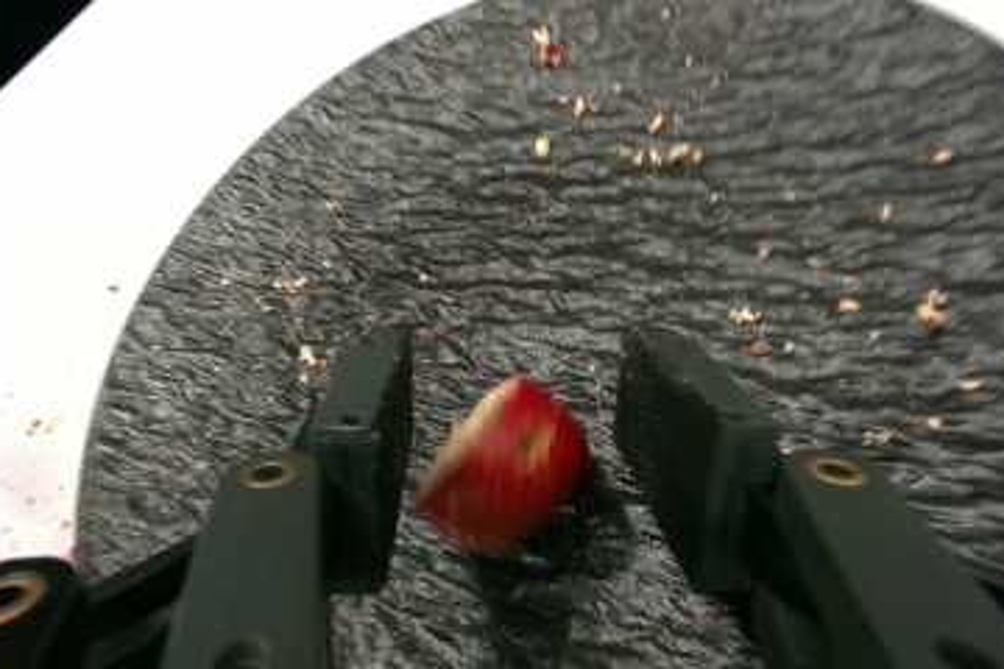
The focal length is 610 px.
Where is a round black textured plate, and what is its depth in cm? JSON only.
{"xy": [391, 216], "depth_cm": 16.3}
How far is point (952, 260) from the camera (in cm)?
9.8
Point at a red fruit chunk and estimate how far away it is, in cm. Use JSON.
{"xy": [503, 480], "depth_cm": 8.5}
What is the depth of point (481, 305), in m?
0.140
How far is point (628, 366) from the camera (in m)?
0.095
